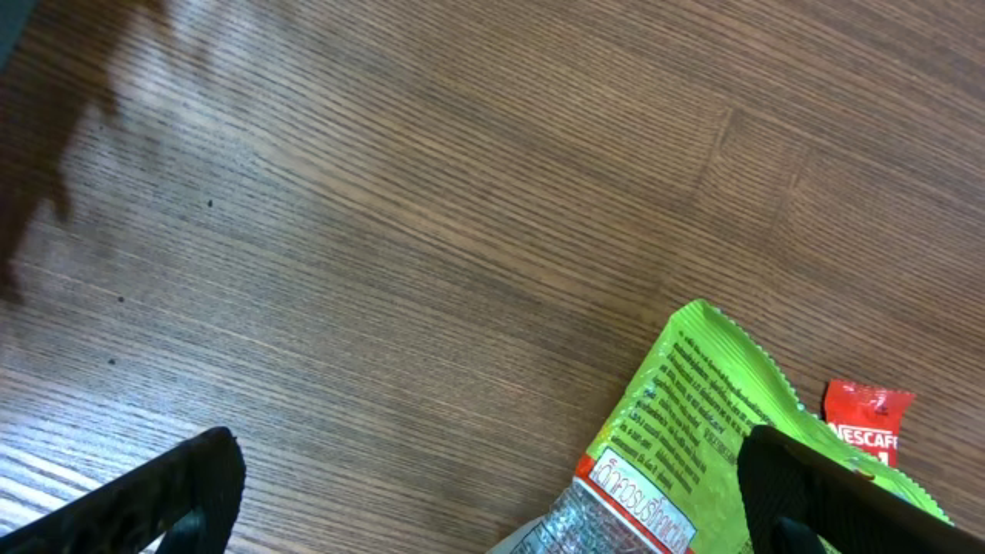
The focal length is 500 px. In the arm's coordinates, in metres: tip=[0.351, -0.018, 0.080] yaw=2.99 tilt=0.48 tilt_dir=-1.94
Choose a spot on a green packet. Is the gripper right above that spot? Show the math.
Green packet: pixel (710, 390)
Spot straight below the gripper: (463, 371)
Gap right in the image ≈ 0.084 m
Gap up in the image ≈ -0.003 m
Image right, in the arm's axes = (cos(yaw), sin(yaw)) = (cos(2.99), sin(2.99)) = (-0.989, 0.151)
Image up, in the arm's axes = (-sin(yaw), cos(yaw)) = (-0.151, -0.989)
Move = gap right * image right + gap up * image up = 0.084 * (-0.989, 0.151) + (-0.003) * (-0.151, -0.989) = (-0.083, 0.016) m
Goal = tip + move = (0.351, -0.018) + (-0.083, 0.016) = (0.268, -0.002) m
Length of the move = sqrt((-0.083)^2 + 0.016^2) = 0.085 m
Lined up (within 0.02 m)? 0.085 >= 0.02, so no
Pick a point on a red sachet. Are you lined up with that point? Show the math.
Red sachet: pixel (864, 408)
Spot straight below the gripper: (463, 371)
Gap right in the image ≈ 0.165 m
Gap up in the image ≈ -0.017 m
Image right, in the arm's axes = (cos(yaw), sin(yaw)) = (cos(2.99), sin(2.99)) = (-0.989, 0.151)
Image up, in the arm's axes = (-sin(yaw), cos(yaw)) = (-0.151, -0.989)
Move = gap right * image right + gap up * image up = 0.165 * (-0.989, 0.151) + (-0.017) * (-0.151, -0.989) = (-0.161, 0.042) m
Goal = tip + move = (0.351, -0.018) + (-0.161, 0.042) = (0.190, 0.024) m
Length of the move = sqrt((-0.161)^2 + 0.042^2) = 0.166 m
Lined up (within 0.02 m)? 0.166 >= 0.02, so no
